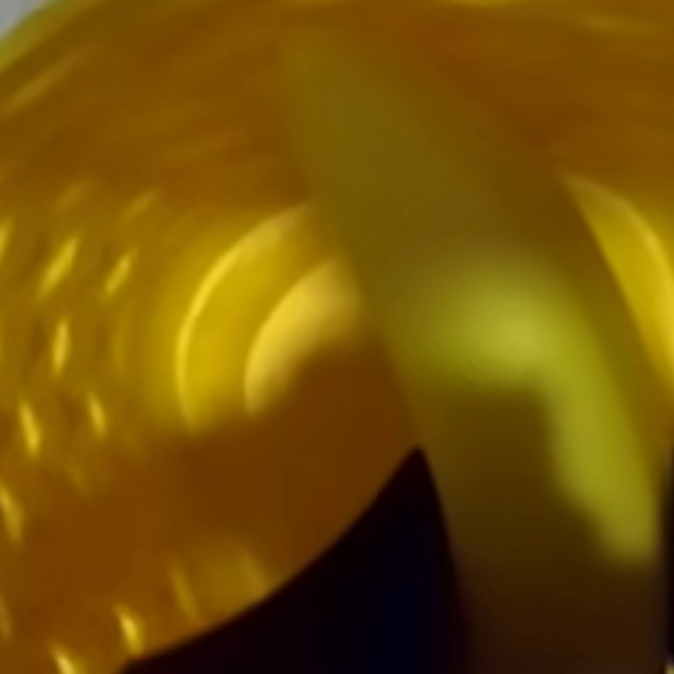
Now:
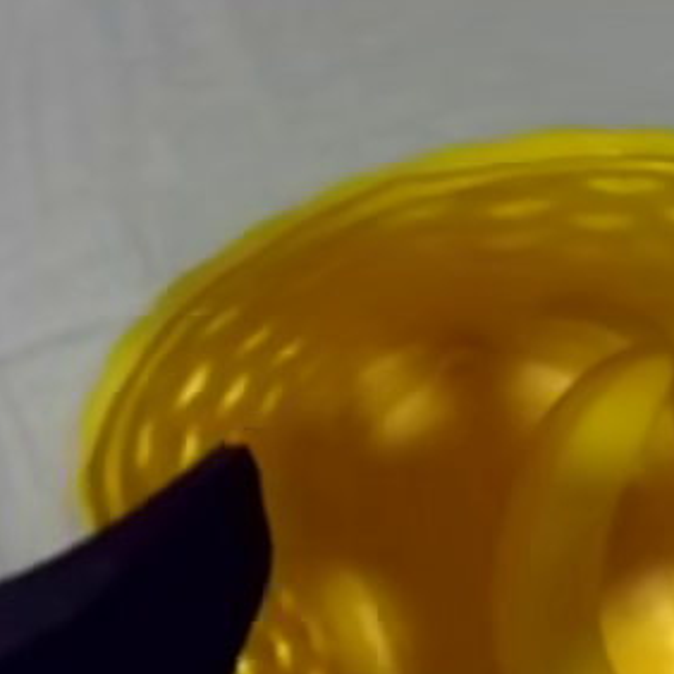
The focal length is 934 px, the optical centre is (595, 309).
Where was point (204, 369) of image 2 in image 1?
[2, 232]
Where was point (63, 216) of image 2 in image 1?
out of view
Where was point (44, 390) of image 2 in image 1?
out of view
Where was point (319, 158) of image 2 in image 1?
out of view
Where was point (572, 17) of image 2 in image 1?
out of view
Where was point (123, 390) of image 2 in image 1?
out of view
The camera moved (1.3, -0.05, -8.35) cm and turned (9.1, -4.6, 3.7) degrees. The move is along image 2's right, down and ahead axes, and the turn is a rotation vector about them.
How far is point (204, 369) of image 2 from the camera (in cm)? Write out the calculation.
Same point in image 1: (2, 232)
Lens distortion: too large to triangulate
Depth ≈ 21.1 cm
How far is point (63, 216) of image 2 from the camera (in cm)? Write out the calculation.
Same point in image 1: out of view, so can't triangulate
Depth ≈ 29.1 cm
